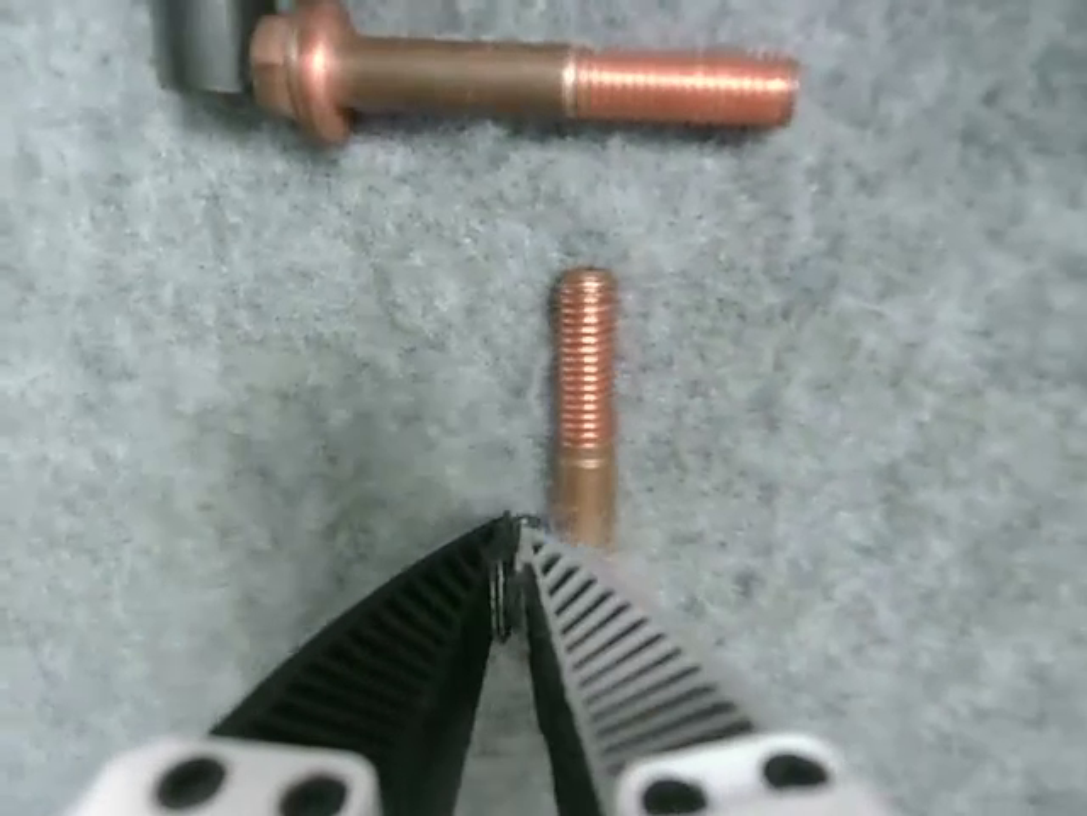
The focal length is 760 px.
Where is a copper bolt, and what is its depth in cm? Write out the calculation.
Pixel: (318, 72)
Endpoints: (252, 71), (797, 71)
Apparent span = 797 - 252 = 545 px
True span ≈ 7.4 cm
Depth = focal length × true span / apparent span = 760 × 7.4 / 545 = 10.3 cm
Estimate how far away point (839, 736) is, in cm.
13.4
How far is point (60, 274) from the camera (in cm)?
14.9
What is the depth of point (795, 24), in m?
0.099
